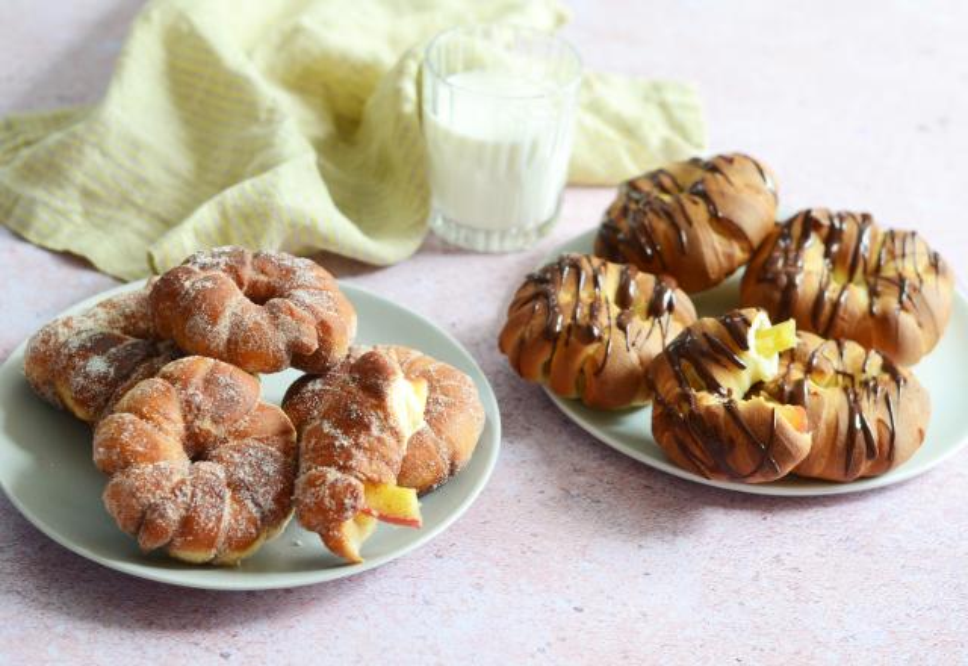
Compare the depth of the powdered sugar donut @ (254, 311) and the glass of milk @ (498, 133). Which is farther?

the glass of milk

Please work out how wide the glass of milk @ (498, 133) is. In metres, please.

0.071 metres

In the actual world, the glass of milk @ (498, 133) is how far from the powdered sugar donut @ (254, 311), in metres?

0.202 metres

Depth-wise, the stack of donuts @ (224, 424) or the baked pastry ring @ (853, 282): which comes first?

the stack of donuts

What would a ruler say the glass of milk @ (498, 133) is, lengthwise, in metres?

0.109 metres

